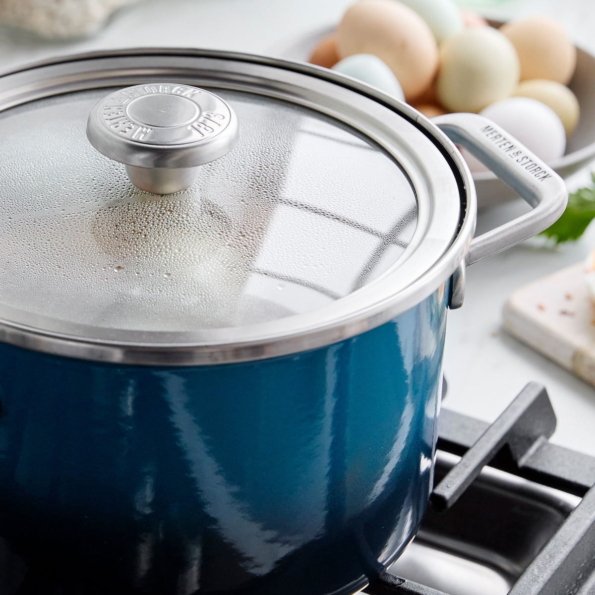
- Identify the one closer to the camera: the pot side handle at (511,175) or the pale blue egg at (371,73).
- The pot side handle, by the look of it.
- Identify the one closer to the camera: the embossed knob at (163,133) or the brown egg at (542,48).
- The embossed knob, by the look of it.
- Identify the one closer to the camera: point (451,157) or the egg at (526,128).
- Point (451,157), by the look of it.
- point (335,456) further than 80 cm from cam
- nope
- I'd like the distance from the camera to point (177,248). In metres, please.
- Close to 0.453 m.
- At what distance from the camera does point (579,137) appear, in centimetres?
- 74.2 cm from the camera.
